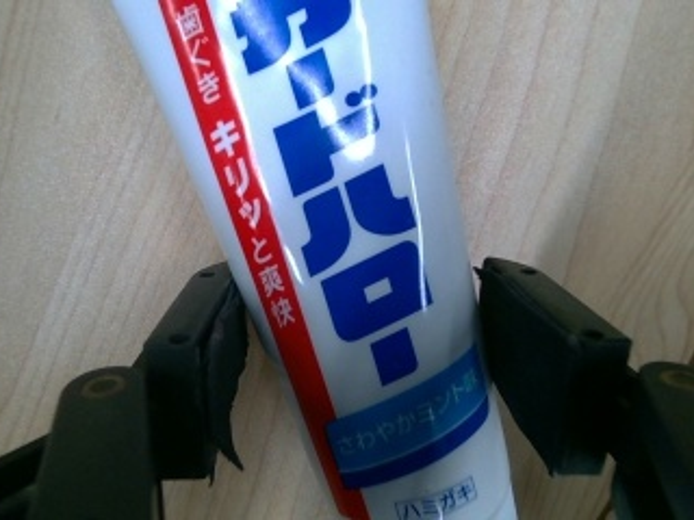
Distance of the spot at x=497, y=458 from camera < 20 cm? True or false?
true
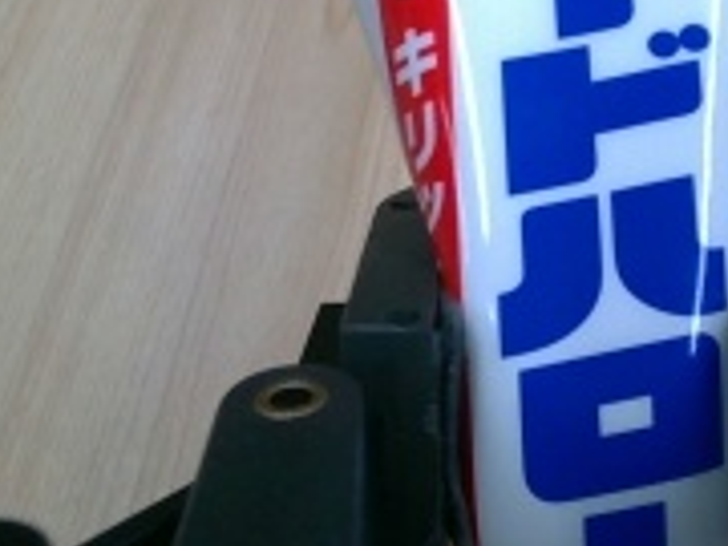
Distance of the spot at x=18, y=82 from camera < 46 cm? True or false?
true
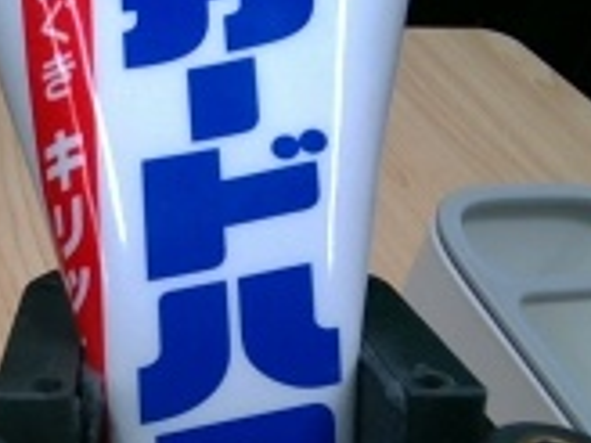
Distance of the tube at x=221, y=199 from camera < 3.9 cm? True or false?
false
